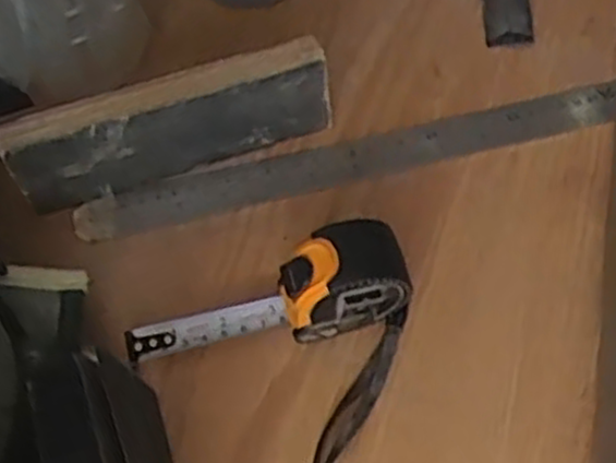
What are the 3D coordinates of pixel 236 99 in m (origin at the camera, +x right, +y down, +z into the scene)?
(-0.039, -0.070, 0.460)

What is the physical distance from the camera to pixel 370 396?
0.414 meters

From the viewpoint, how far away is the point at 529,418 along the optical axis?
16.07 inches

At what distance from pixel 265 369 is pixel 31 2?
224 millimetres

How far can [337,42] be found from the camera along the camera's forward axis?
0.537 metres

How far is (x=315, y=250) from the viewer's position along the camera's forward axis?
0.398 m

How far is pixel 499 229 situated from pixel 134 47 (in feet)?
0.783

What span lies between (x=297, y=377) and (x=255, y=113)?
14.7cm

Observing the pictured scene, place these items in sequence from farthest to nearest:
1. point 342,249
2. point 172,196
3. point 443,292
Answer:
point 172,196 > point 443,292 > point 342,249

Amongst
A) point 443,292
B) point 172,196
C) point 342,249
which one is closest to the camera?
point 342,249

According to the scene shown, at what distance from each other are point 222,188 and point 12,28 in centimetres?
13.9

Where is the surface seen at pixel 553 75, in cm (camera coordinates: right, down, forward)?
(14.8, -9.4, 51.4)

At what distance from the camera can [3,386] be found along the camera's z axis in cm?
38.1

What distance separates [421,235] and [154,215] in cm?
14.9

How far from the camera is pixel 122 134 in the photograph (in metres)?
0.455

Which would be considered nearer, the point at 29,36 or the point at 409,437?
the point at 409,437

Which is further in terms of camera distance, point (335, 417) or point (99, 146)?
point (99, 146)

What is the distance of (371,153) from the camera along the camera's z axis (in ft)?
1.618

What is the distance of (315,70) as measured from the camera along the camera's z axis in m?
0.463

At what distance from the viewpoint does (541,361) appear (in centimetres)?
42.2

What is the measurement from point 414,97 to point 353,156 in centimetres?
5.1

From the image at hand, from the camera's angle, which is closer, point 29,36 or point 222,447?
point 222,447

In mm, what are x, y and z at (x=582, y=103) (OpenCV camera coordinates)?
(162, -75, 502)
